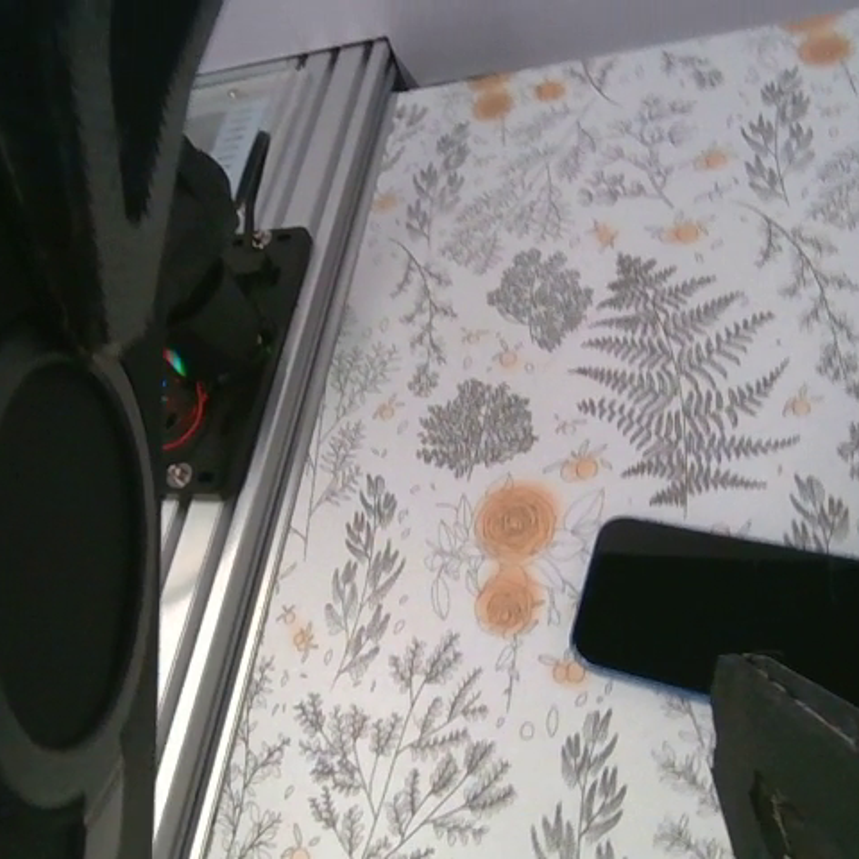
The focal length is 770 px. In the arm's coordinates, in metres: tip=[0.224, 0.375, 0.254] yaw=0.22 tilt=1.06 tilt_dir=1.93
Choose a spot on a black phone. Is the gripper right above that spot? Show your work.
Black phone: pixel (695, 595)
Going straight down, the gripper lands: below the image
Error right in the image ≈ 0.063 m
Error up in the image ≈ 0.101 m
Image right, in the arm's axes = (cos(yaw), sin(yaw)) = (cos(0.22), sin(0.22)) = (0.976, 0.218)
Image up, in the arm's axes = (-sin(yaw), cos(yaw)) = (-0.218, 0.976)
Move = error right · image right + error up · image up = 0.063 · (0.976, 0.218) + 0.101 · (-0.218, 0.976) = (0.039, 0.112) m
New position = tip + move = (0.224, 0.375) + (0.039, 0.112) = (0.263, 0.487) m
Distance to move = √(0.039² + 0.112²) = 0.119 m
Lined up (within 0.02 m)? 0.119 ≥ 0.02, so no
